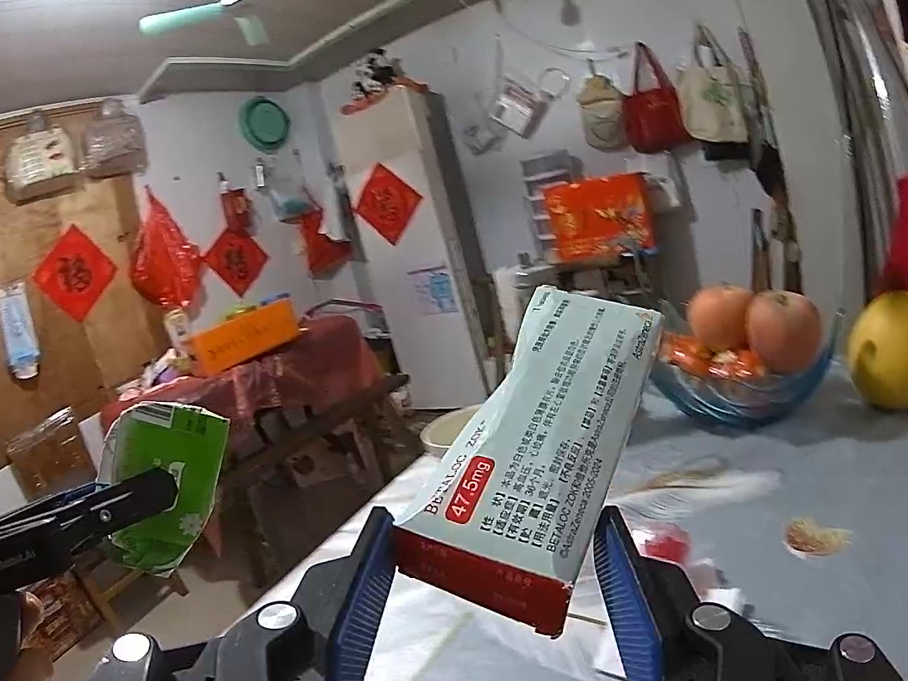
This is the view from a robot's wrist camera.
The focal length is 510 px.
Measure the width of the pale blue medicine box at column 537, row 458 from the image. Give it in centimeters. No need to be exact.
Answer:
4 centimeters
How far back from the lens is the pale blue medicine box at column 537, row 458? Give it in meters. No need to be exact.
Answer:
0.12 meters
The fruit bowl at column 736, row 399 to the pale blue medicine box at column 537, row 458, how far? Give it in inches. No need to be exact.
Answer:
18 inches
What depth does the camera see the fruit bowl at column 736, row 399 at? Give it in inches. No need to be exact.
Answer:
20 inches
